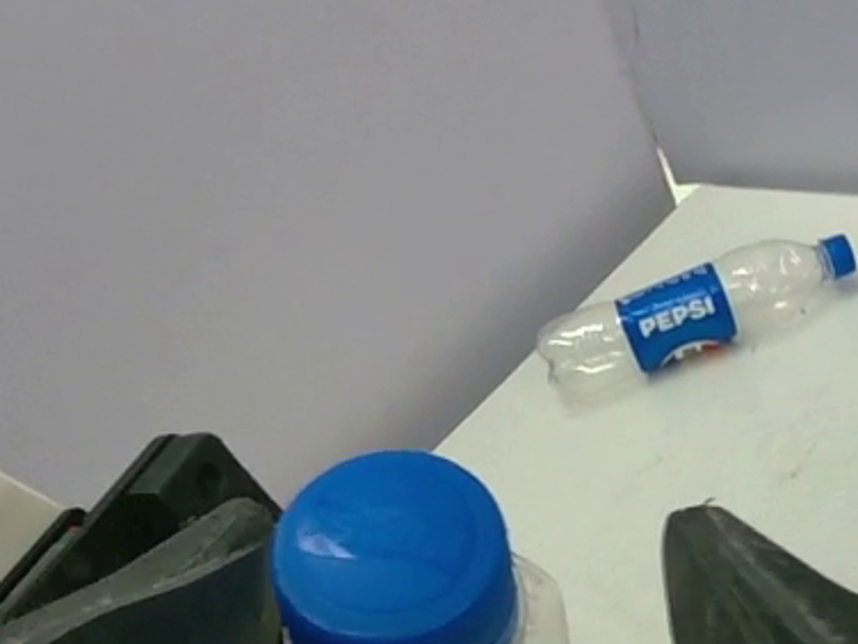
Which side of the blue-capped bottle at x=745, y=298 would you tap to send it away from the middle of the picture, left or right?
left

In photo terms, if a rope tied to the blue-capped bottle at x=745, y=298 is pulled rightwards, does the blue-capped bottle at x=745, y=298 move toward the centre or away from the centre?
away from the centre

